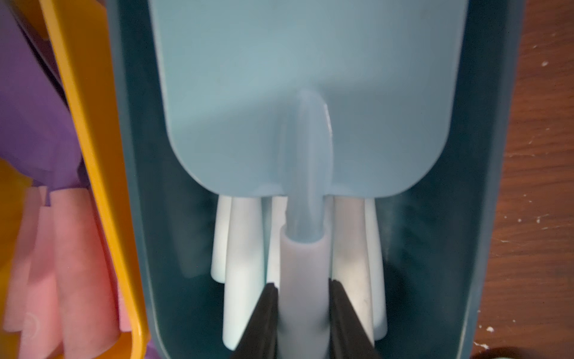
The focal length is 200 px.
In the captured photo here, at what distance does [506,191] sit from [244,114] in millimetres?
198

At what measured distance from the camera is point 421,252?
0.412ft

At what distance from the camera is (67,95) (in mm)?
101

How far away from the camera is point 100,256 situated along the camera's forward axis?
0.469 feet

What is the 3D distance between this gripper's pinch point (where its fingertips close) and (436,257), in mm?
81

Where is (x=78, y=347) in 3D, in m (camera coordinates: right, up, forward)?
(-0.141, -0.103, 0.133)

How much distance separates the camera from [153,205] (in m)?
0.111

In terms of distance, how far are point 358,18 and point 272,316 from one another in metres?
0.096

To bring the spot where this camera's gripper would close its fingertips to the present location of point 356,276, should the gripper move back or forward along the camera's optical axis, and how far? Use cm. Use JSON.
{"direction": "forward", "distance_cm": 2.8}

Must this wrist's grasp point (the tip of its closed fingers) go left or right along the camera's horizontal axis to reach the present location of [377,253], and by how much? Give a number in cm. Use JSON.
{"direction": "right", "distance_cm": 5.6}

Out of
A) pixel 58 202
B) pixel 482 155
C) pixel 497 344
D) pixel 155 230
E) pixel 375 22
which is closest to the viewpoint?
pixel 375 22

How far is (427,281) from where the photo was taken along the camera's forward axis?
0.397 feet

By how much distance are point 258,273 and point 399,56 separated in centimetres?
12.5

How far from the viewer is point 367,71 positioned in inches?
2.54

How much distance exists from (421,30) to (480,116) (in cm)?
5.3

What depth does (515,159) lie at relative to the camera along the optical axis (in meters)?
0.148

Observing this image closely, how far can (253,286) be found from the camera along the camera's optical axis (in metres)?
0.126

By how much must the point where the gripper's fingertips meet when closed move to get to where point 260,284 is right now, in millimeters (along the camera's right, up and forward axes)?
(-24, -11, 34)

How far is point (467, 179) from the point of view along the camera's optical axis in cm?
9.4

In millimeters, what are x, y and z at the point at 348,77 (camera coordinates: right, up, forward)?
(19, 31, 65)

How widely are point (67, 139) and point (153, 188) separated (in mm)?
80

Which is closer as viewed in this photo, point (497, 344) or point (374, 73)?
point (374, 73)

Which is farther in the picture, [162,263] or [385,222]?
[385,222]

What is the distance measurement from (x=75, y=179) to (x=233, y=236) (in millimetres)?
114

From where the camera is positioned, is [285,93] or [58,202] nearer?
[285,93]

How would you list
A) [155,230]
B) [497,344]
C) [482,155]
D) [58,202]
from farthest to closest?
[497,344] → [58,202] → [155,230] → [482,155]

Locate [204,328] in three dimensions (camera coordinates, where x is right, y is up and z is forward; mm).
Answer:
(-57, -92, 134)
